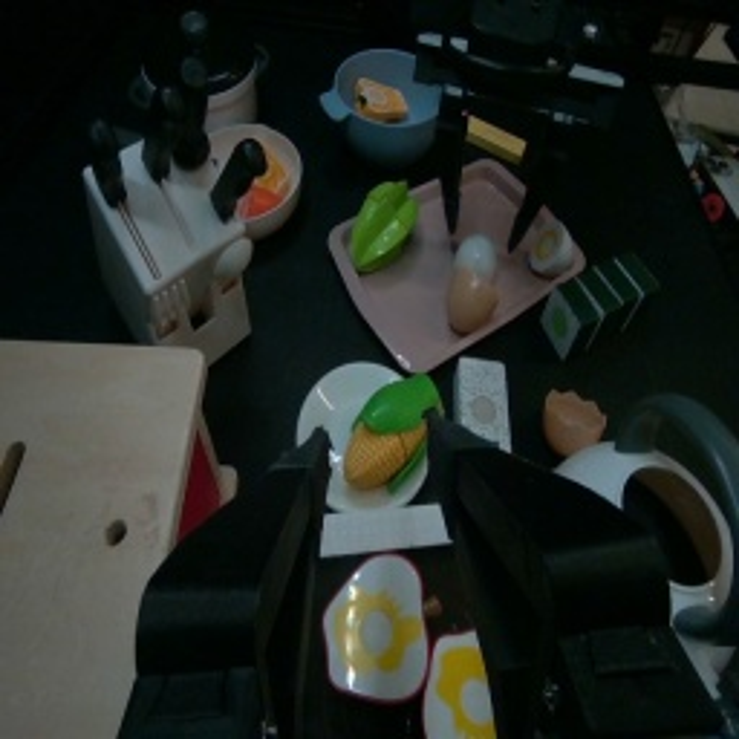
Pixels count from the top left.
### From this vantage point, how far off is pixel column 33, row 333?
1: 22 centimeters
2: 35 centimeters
2

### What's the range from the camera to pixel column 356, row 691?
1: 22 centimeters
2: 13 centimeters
1

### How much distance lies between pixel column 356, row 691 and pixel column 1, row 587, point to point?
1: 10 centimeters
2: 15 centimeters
2

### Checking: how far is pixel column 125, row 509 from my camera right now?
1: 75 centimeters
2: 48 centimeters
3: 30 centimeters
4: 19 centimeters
4

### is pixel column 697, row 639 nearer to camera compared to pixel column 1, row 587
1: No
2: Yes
1

